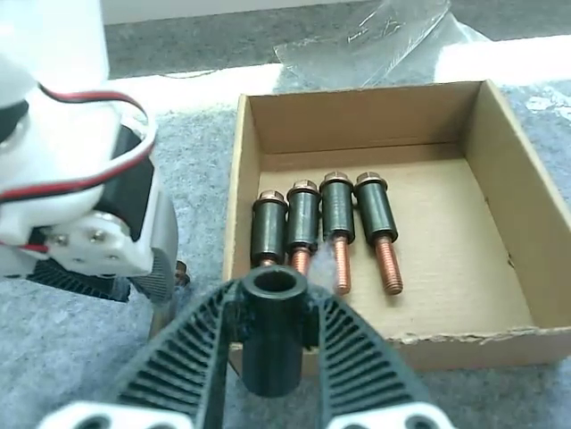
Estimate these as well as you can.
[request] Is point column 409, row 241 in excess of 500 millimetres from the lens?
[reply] no
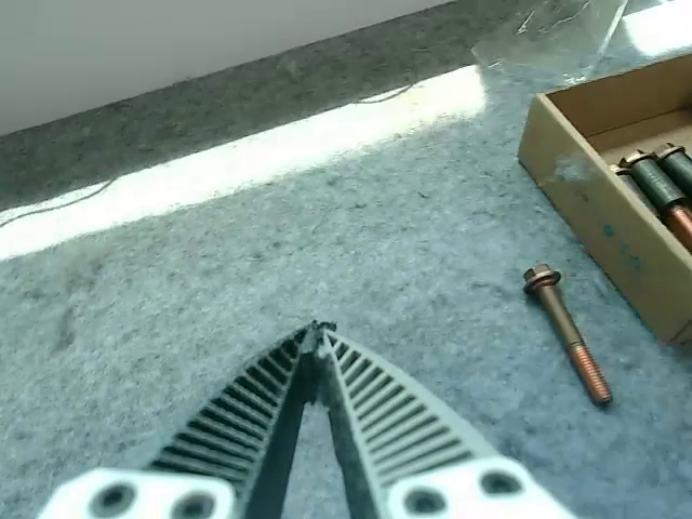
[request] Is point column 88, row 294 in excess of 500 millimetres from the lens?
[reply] no
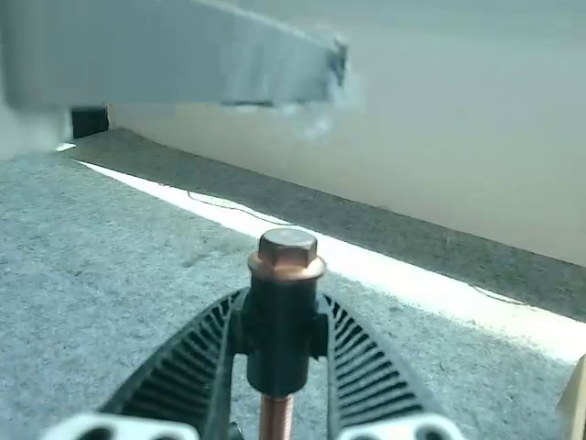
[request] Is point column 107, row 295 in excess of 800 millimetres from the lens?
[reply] no
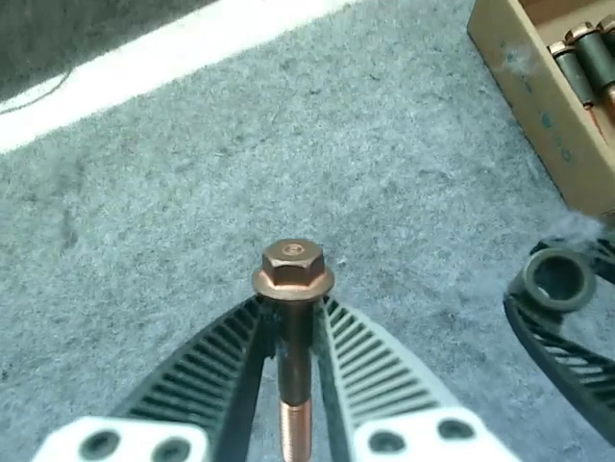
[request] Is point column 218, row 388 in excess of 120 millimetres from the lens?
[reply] no
